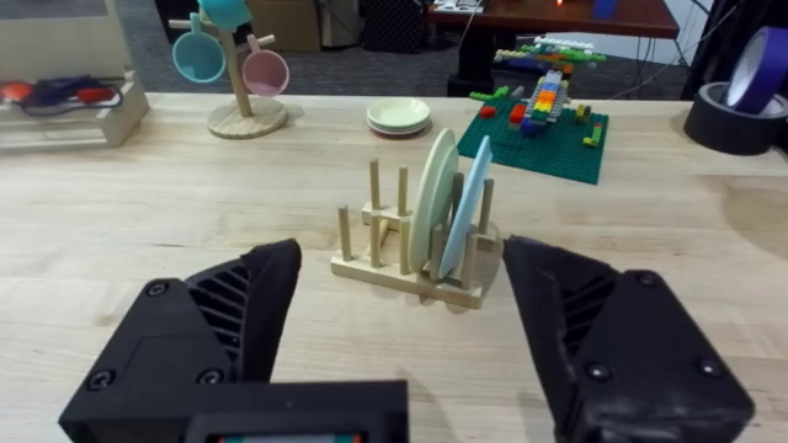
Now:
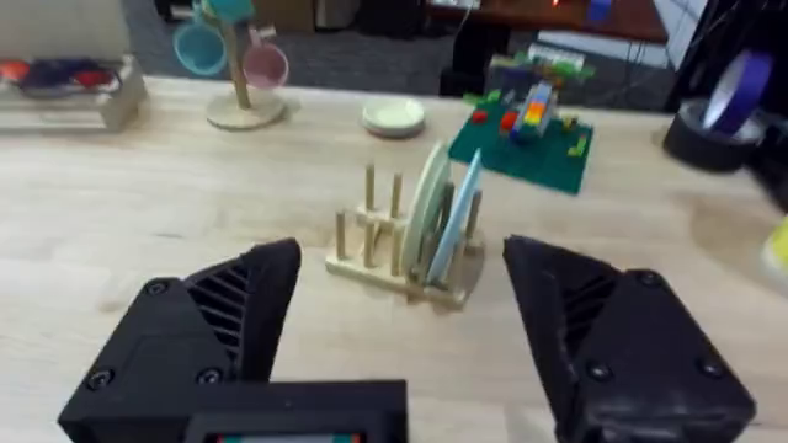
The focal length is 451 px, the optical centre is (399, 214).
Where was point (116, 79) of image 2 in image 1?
[117, 94]
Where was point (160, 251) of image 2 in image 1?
[160, 261]
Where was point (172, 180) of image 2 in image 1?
[173, 190]
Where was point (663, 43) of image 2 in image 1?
[673, 39]
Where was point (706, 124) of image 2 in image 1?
[730, 103]
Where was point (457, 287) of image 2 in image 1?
[472, 283]
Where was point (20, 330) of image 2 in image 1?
[13, 347]
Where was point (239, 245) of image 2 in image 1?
[240, 250]
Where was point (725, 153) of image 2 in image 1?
[754, 130]
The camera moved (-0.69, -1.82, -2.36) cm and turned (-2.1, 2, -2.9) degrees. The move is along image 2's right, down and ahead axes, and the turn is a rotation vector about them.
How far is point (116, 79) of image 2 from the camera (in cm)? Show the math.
Match in image 1: (117, 94)
Lens distortion: small
With the camera's turn undone = (117, 94) rotated by (2.1, -2, 2.9) degrees = (98, 58)
Parallax in y = 58 - 79 = -21 px
Pixels from centre = 58 - 214 = -156 px
Depth = (focal length × move down - pixels from centre × move ahead) / parallax = (451 × (-1.82) - (-156) × (-2.36)) / (-21) = (-820.82 - 368.16) / (-21) = -1188.98 / (-21) = 56.6 cm
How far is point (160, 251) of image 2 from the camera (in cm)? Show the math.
Match in image 1: (160, 261)
Lens distortion: small
With the camera's turn undone = (160, 261) rotated by (2.1, -2, 2.9) degrees = (138, 232)
Parallax in x = 138 - 160 = -22 px
Pixels from centre = 138 - 399 = -261 px
Depth = (focal length × move right - pixels from centre × move ahead) / parallax = (451 × (-0.69) - (-261) × (-2.36)) / (-22) = (-311.19 - 615.96) / (-22) = -927.15 / (-22) = 42.1 cm
